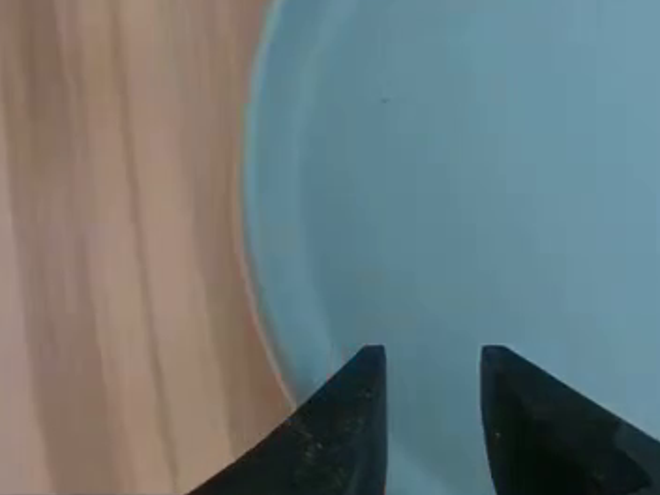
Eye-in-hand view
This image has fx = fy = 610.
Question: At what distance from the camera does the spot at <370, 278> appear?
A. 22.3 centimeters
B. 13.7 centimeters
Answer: B. 13.7 centimeters

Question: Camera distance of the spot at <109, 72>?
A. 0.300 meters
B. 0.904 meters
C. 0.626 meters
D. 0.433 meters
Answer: A. 0.300 meters

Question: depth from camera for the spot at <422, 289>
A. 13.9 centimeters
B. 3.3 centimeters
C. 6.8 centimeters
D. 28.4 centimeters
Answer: A. 13.9 centimeters

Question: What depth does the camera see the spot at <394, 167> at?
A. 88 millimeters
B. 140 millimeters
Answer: B. 140 millimeters

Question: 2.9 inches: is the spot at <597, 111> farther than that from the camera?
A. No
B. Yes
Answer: B. Yes

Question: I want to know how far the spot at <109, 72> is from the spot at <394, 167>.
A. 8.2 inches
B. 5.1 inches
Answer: A. 8.2 inches

